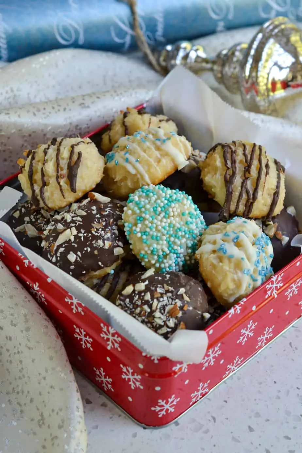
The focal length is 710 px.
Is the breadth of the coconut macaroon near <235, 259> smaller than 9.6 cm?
yep
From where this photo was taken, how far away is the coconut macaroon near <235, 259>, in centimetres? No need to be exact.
approximately 33 cm
